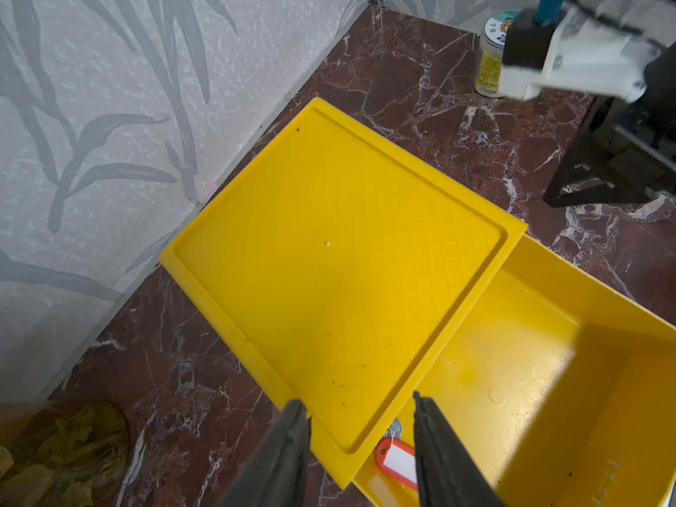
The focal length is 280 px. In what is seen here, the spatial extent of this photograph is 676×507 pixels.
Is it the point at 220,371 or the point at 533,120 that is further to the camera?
the point at 533,120

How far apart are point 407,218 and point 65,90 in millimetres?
437

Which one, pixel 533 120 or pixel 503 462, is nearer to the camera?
pixel 503 462

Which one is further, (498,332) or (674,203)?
(674,203)

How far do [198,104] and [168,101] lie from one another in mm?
47

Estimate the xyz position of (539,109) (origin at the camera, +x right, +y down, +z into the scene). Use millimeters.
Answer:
(346, -230, 458)

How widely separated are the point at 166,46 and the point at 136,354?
0.428 m

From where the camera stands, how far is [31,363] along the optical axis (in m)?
0.468

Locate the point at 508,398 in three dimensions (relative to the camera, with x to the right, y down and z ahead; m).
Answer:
(0.131, 0.104, 0.208)

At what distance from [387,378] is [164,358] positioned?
412mm

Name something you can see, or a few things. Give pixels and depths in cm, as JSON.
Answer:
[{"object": "red tag", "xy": [394, 459], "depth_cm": 20.7}]

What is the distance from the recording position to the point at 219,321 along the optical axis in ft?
0.661

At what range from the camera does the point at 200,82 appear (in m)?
0.478

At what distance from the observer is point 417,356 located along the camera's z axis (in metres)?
0.170

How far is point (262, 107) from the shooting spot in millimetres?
590

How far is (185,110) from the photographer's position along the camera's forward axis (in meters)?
0.479

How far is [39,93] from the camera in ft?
1.143

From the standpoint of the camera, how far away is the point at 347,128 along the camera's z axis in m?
0.236
